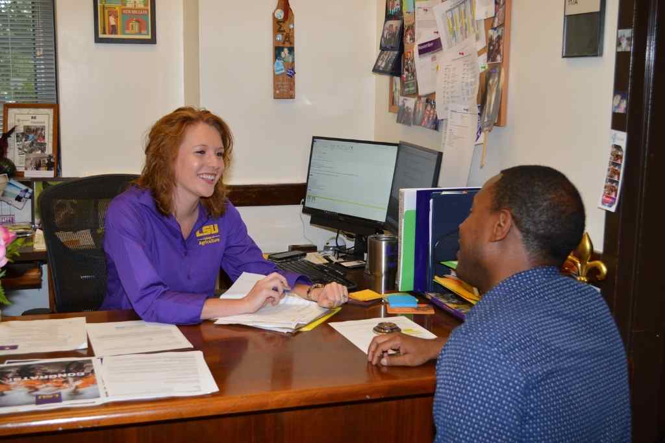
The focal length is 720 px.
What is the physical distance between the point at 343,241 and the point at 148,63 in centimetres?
137

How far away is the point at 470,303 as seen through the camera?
2066 mm

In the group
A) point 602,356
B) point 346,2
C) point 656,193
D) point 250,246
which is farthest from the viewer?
point 346,2

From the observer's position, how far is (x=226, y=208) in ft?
7.80

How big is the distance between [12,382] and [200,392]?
0.40 meters

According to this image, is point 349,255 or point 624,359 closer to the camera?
point 624,359

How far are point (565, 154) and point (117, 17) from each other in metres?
2.49

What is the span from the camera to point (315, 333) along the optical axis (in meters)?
1.88

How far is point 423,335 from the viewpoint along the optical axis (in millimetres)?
1877

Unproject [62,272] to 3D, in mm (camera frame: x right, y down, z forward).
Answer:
(-899, 170, 2385)

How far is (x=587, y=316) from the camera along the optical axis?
1225mm

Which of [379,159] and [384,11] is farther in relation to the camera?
[384,11]

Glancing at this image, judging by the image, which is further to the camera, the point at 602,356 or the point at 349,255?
the point at 349,255

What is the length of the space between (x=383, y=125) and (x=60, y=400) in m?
2.42

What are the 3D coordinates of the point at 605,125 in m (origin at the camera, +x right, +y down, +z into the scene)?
(0.73, -0.26, 1.92)

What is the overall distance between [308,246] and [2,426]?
2037 mm

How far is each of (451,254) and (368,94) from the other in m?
1.58

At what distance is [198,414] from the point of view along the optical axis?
144 cm

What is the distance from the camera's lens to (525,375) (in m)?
1.10

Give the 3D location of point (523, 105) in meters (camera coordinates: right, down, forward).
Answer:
(0.61, -0.37, 2.28)

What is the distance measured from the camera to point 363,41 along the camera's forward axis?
11.7 ft

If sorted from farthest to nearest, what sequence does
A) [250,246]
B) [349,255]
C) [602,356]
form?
1. [349,255]
2. [250,246]
3. [602,356]

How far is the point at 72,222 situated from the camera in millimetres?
2404
